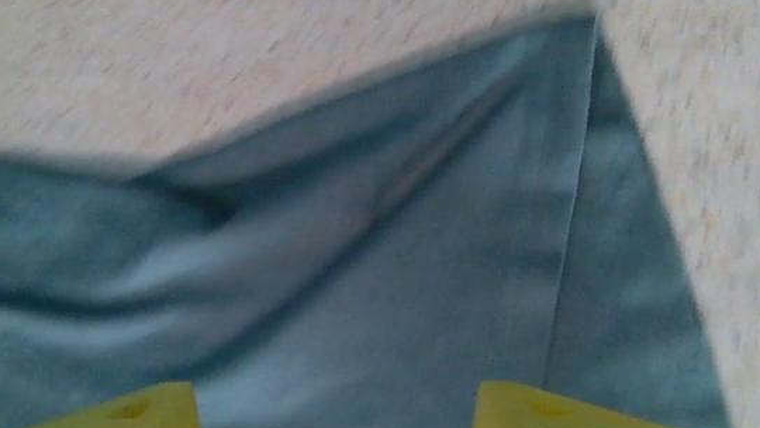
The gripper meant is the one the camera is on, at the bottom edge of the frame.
| end effector to the grey cloth at 448,225 axial (centimeters) | 13.8 |
| the grey cloth at 448,225 offset left or right of the gripper (centimeters) | right: 4.9 |
